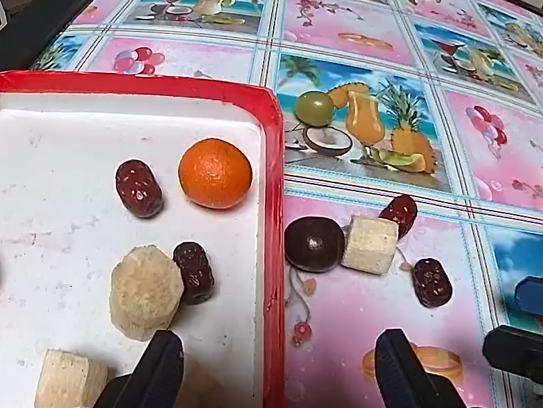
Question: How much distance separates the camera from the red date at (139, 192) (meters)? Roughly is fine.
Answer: approx. 0.19m

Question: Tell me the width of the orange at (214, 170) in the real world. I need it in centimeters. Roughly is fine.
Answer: approx. 4cm

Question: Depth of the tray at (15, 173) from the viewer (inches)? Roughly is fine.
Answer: approx. 8in

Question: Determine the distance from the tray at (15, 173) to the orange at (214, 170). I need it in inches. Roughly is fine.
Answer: approx. 5in

